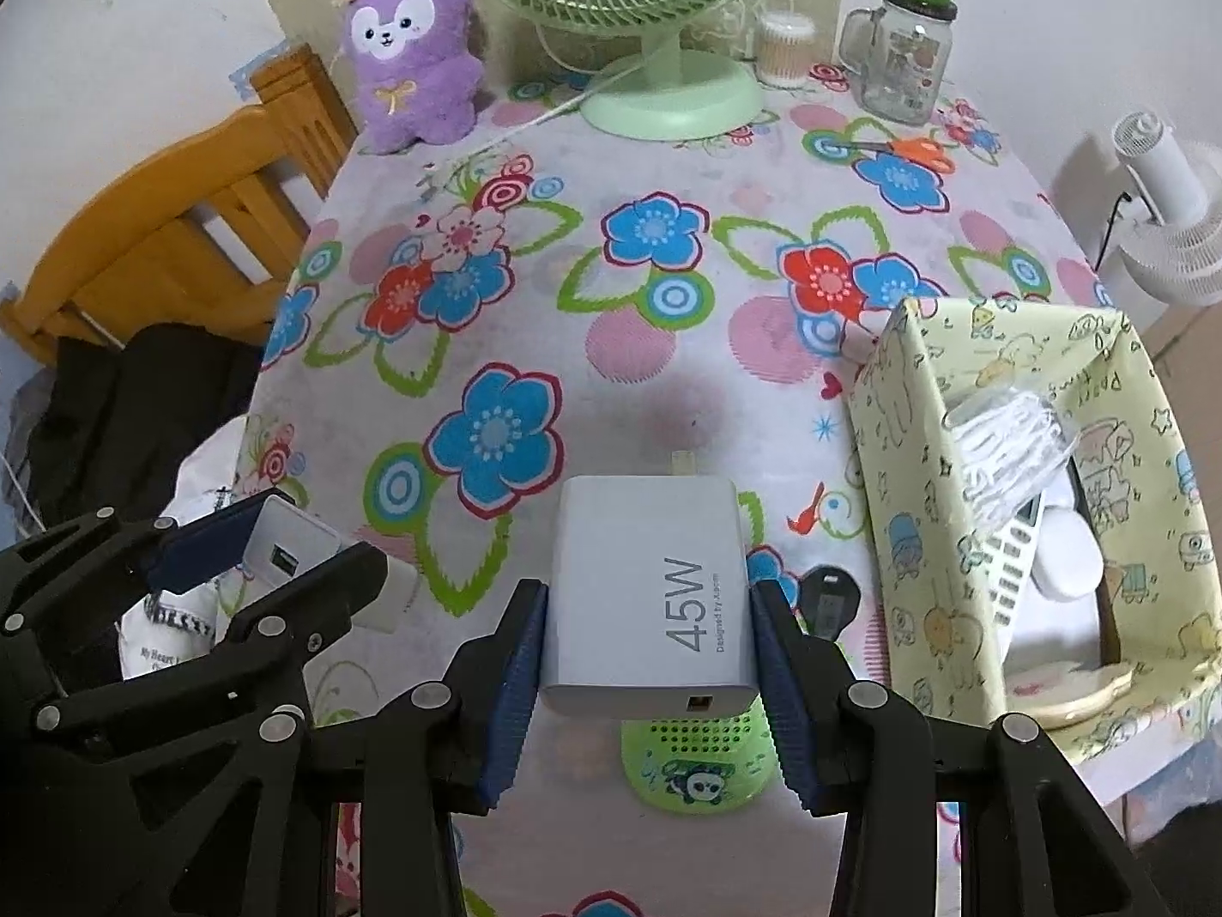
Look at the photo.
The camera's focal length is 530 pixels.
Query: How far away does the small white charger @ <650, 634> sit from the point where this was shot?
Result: 107 mm.
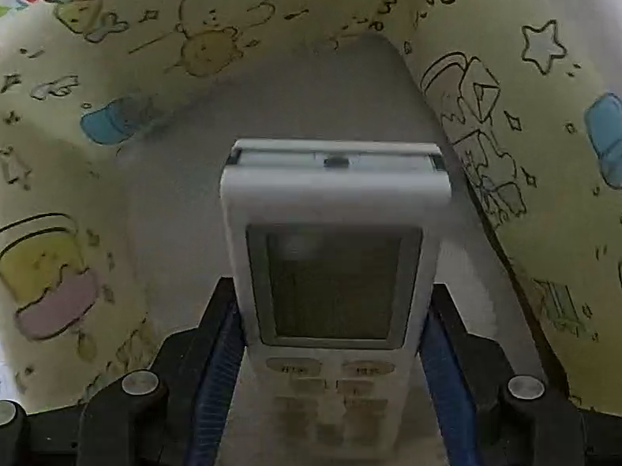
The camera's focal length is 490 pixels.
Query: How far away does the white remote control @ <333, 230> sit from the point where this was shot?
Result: 92 mm.
